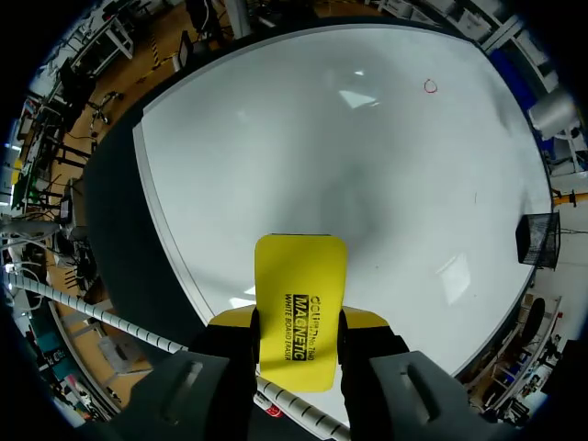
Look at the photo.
Is pixel (x=337, y=369) more than 70 millimetres from where the picture was taken? Answer: yes
what is distance of pixel (x=388, y=175) to the camera
Measure in millimetres. Roughly is fine. Answer: 167 millimetres
What's the distance to pixel (x=217, y=87) from the camera position, in millimetres? Roughly is fine. Answer: 166 millimetres
How far is pixel (x=260, y=292) from where the picture was taken, in millimetres? Roughly is fine. Answer: 90 millimetres
